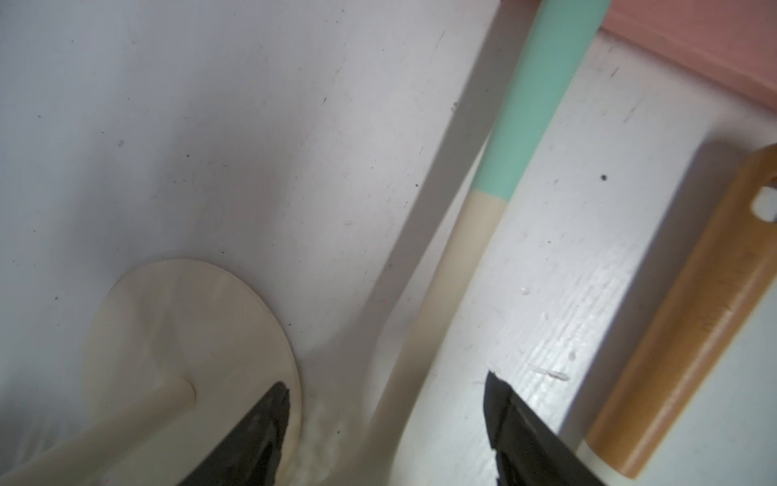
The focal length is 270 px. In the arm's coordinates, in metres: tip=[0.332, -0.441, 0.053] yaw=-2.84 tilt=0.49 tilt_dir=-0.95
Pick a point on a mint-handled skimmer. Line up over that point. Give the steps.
Mint-handled skimmer: pixel (510, 139)
Spot straight below the gripper: (400, 348)
Offset right in the image ≈ 0.042 m
Offset up in the image ≈ 0.081 m
Image right, in the arm's axes = (cos(yaw), sin(yaw)) = (cos(-2.84), sin(-2.84)) = (-0.955, -0.297)
Image up, in the arm's axes = (-sin(yaw), cos(yaw)) = (0.297, -0.955)
Move = offset right × image right + offset up × image up = 0.042 × (-0.955, -0.297) + 0.081 × (0.297, -0.955) = (-0.016, -0.090) m
Target = tip + move = (0.332, -0.441) + (-0.016, -0.090) = (0.316, -0.531) m
Distance to move = √((-0.016)² + (-0.090)²) = 0.091 m
Lined up before the move (within 0.02 m)? 0.091 ≥ 0.02, so no
